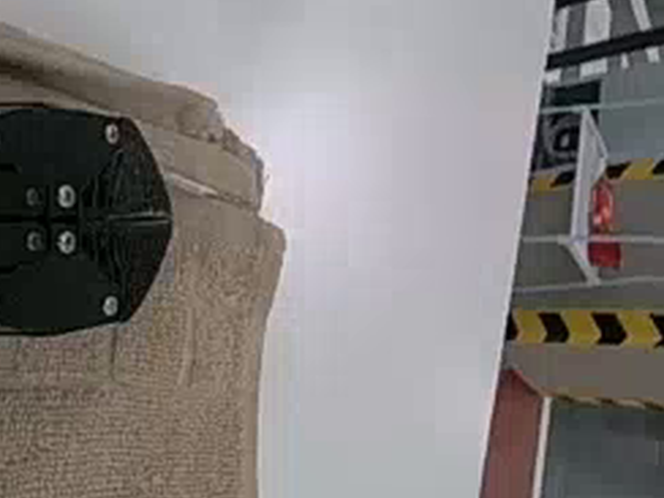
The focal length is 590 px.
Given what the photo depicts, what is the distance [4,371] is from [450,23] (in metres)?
0.413

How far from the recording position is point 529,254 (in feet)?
7.224

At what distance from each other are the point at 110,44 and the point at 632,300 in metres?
2.030

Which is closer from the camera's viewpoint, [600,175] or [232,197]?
[232,197]

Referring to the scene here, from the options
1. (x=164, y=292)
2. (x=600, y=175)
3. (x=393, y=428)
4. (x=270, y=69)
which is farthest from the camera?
(x=600, y=175)

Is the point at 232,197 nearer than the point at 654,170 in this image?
Yes

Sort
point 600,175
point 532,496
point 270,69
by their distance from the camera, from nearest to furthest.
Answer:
point 270,69 → point 600,175 → point 532,496

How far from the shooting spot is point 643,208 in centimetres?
207.5

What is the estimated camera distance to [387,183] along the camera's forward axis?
0.389 meters

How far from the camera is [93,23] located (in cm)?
23.3

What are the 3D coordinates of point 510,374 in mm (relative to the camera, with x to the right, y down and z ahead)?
(790, 553, 2601)

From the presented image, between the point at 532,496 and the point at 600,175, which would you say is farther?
the point at 532,496

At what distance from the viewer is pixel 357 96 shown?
0.370m

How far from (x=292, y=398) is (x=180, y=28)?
188 mm

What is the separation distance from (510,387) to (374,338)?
7.905 feet

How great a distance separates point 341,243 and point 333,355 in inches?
2.52

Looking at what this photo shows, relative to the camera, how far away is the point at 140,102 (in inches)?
9.19

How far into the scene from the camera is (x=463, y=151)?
1.560 feet

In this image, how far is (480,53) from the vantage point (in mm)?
514

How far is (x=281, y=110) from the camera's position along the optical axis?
12.30 inches

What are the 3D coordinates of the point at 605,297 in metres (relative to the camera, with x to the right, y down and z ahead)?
(0.938, 0.168, 1.979)

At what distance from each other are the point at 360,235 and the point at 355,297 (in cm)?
3.8

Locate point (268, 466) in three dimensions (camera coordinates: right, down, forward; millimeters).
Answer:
(-31, 106, 296)
